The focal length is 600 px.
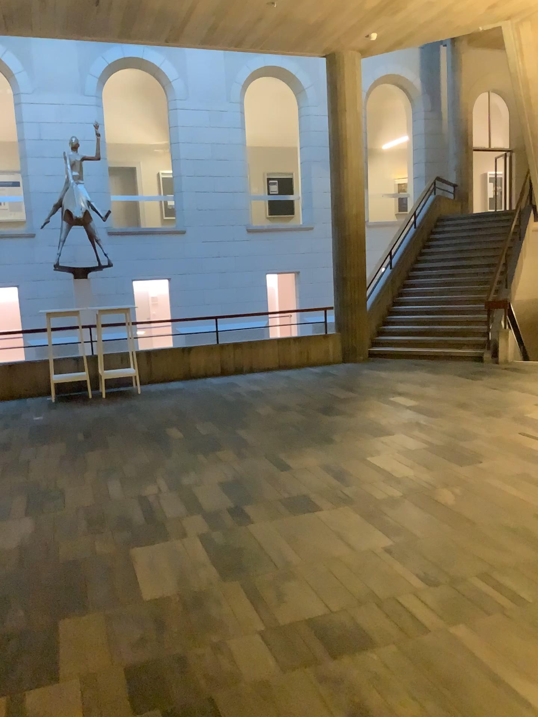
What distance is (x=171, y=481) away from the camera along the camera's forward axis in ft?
14.6

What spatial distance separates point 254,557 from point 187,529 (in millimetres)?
568

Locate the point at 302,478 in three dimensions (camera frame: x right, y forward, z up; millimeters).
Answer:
(257, 4395, -947)

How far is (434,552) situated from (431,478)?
109 centimetres

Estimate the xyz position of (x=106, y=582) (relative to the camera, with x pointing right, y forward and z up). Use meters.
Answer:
(-0.82, 3.05, -1.19)

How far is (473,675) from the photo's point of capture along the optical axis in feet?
7.39

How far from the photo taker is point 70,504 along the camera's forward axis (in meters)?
4.11

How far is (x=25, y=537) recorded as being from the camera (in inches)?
142

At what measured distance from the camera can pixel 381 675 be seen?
2.27 metres

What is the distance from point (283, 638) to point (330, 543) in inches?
35.5

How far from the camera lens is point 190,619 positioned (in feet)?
8.87

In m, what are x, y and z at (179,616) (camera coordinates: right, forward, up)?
(-0.41, 2.73, -1.22)

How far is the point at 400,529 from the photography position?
351 cm

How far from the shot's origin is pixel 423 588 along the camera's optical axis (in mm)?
2863

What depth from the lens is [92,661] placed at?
244cm
